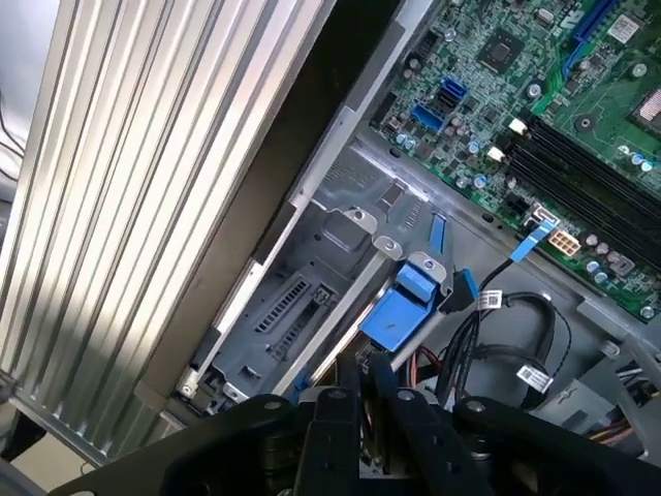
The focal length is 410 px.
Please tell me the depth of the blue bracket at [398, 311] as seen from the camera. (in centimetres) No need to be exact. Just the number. 18
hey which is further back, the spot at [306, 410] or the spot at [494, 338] spot at [494, 338]
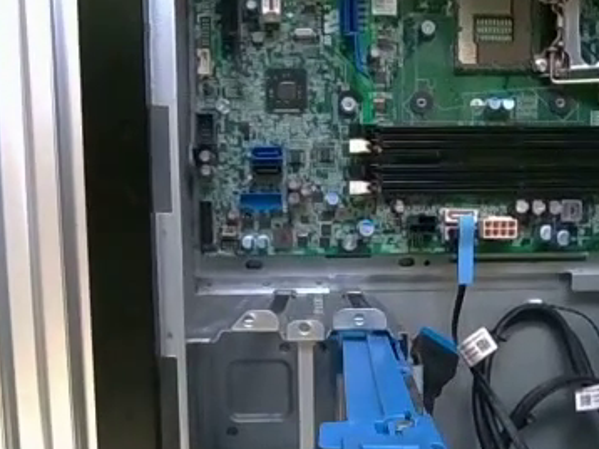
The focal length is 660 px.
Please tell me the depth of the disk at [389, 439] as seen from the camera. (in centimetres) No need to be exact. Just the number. 14
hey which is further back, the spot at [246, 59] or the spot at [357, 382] spot at [246, 59]
